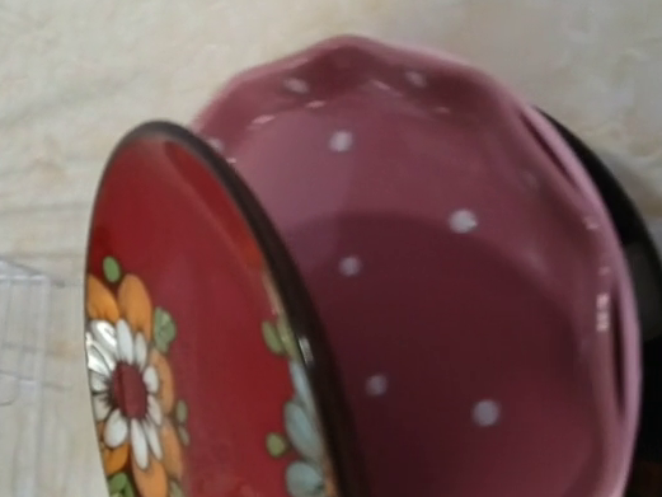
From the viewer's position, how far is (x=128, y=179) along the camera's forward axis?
15.9 cm

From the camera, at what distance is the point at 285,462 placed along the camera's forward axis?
120 mm

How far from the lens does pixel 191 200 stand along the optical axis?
0.134 metres

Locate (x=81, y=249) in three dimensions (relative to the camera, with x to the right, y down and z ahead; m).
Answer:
(-0.151, 0.001, 0.379)

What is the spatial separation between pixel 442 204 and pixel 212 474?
0.091 meters

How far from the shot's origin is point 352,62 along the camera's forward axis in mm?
186

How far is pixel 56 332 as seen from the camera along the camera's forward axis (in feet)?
1.260

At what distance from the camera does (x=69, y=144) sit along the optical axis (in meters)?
0.410

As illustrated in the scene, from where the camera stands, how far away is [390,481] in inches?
6.43

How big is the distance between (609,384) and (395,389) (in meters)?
0.059

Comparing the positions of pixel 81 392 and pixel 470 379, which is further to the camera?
pixel 81 392

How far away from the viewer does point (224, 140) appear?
227mm

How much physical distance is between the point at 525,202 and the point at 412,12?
143mm

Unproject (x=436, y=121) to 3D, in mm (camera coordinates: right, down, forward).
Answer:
(28, -34, 169)

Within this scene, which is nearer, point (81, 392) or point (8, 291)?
point (81, 392)

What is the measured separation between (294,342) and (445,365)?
2.66 inches

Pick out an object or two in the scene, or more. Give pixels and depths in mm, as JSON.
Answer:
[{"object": "pink dotted plate", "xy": [460, 315], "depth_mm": 162}]

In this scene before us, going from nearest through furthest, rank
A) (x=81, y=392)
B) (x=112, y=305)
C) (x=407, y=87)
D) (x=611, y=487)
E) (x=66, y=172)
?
1. (x=611, y=487)
2. (x=407, y=87)
3. (x=112, y=305)
4. (x=81, y=392)
5. (x=66, y=172)
